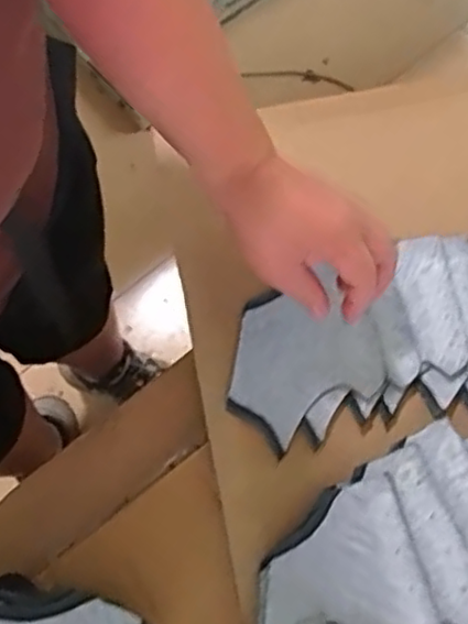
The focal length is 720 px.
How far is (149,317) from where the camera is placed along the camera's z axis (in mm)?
1328

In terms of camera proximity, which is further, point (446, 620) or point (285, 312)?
point (285, 312)

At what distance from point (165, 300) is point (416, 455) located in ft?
2.966

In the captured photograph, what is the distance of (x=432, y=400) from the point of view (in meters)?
0.507

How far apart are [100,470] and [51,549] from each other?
54mm

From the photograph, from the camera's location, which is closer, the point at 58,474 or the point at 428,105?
the point at 58,474

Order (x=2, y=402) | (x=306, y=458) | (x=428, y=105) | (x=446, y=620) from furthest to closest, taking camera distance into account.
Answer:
(x=2, y=402), (x=428, y=105), (x=306, y=458), (x=446, y=620)

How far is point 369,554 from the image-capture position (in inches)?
17.96

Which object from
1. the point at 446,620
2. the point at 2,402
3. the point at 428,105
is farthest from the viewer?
the point at 2,402

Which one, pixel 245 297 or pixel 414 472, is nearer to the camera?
pixel 414 472

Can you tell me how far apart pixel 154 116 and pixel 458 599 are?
0.341 m

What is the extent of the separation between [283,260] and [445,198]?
0.715 feet

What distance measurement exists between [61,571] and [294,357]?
0.656 ft

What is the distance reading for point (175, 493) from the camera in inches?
19.75

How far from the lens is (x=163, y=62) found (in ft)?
1.361

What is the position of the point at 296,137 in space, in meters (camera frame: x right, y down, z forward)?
(0.055, -0.154, 0.614)

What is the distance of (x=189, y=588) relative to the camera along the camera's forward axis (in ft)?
1.588

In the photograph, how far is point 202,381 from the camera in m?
0.518

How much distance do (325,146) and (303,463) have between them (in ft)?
0.898

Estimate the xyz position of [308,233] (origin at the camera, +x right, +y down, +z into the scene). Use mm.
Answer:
(46, -48, 435)

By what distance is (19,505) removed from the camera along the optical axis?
1.634 ft

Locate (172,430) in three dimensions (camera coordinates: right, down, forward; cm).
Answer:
(-4.1, 8.0, 51.4)

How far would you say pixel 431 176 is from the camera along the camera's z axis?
1.960ft
